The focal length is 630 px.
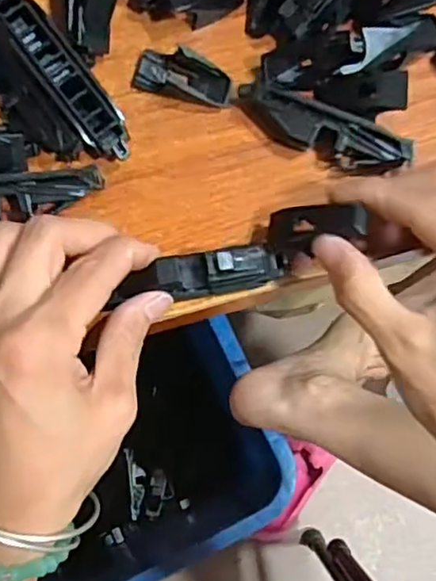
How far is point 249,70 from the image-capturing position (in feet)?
0.99

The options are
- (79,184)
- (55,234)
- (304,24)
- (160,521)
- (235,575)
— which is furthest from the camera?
(235,575)

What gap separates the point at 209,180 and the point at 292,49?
7.2cm

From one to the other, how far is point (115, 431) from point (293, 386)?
285 mm

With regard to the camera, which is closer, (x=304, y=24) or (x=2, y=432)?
(x=2, y=432)

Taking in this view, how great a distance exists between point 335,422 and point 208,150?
253 mm

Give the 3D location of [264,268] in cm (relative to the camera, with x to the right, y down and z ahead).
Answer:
(2.0, -0.9, 27.4)

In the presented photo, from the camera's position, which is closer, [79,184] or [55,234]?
[55,234]

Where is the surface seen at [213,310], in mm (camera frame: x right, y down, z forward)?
(-2, 9, 279)

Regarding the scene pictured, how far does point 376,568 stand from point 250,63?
0.73 m

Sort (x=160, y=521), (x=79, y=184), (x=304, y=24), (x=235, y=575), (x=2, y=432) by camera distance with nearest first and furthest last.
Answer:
(x=2, y=432) < (x=79, y=184) < (x=304, y=24) < (x=160, y=521) < (x=235, y=575)

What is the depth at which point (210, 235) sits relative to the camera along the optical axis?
285mm

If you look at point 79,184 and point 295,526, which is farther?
point 295,526

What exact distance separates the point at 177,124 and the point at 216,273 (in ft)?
0.26

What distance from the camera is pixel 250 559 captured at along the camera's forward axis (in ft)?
2.68

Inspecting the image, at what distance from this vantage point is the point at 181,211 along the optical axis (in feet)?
0.94

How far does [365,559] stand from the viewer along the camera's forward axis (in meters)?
0.82

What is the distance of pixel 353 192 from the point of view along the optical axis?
10.18 inches

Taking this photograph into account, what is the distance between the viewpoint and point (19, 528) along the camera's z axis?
218 millimetres

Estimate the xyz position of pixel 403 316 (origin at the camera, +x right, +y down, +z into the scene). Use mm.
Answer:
(70, 10, 237)

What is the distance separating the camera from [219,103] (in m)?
0.30

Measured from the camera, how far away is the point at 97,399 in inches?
9.07

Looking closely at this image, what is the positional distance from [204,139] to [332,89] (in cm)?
6.2
